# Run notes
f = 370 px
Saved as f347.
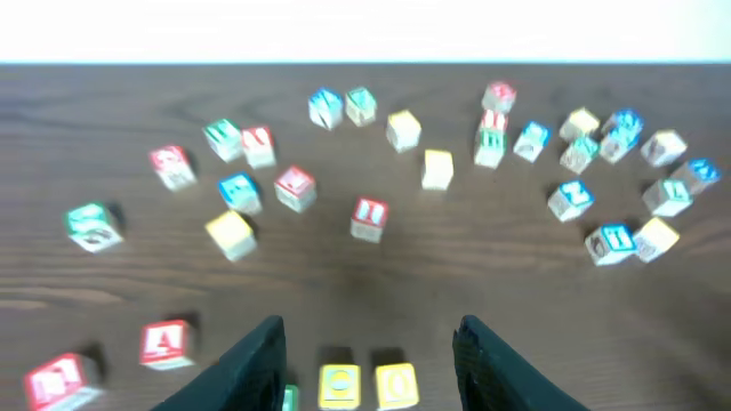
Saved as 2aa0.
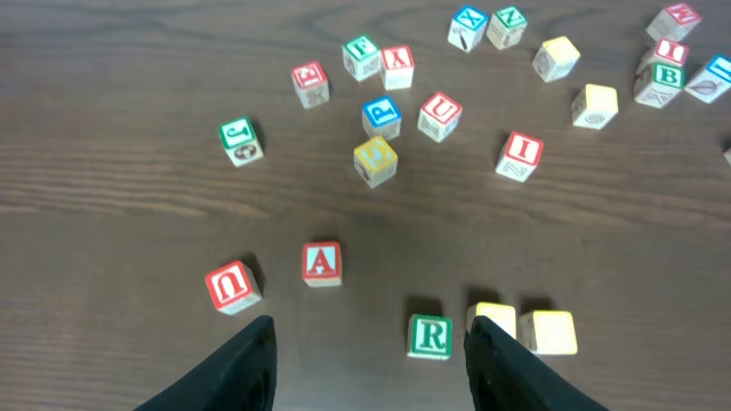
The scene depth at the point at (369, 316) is 12in.
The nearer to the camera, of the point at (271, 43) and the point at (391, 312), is the point at (391, 312).
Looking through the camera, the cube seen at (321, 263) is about 12in away.
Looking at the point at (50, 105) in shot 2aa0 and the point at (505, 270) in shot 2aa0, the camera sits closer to the point at (505, 270) in shot 2aa0.
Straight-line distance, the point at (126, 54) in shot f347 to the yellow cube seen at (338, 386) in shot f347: 21in.
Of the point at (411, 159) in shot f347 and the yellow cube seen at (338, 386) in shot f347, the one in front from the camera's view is the yellow cube seen at (338, 386) in shot f347.
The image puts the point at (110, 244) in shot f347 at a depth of 14in.
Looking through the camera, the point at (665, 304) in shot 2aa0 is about 12in away.
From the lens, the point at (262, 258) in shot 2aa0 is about 13in away.
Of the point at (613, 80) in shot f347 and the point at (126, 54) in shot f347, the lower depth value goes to the point at (126, 54) in shot f347.
